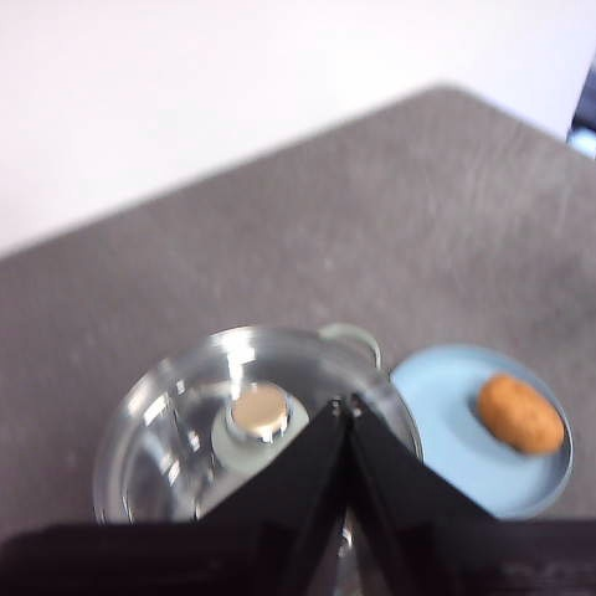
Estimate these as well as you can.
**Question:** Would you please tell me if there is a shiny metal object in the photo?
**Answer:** Yes, there is.

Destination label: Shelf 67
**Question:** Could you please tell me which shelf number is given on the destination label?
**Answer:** The destination label gives shelf number 67.

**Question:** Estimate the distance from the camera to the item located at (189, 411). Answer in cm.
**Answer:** about 47.5 centimetres

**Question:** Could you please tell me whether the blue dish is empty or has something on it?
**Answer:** The blue dish has an orange-brown, rounded item resting on it.

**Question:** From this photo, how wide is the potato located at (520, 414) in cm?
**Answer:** about 6.6 centimetres

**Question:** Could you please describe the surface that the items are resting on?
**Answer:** A dark grey tabletop.

